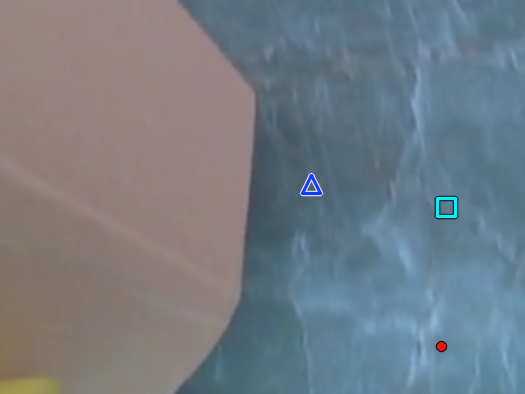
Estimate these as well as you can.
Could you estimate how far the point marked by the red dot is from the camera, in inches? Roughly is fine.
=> 6 inches
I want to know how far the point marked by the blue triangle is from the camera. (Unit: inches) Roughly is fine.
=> 7 inches
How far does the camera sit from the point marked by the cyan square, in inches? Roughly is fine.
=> 7 inches
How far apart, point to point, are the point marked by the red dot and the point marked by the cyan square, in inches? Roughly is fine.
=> 1 inch
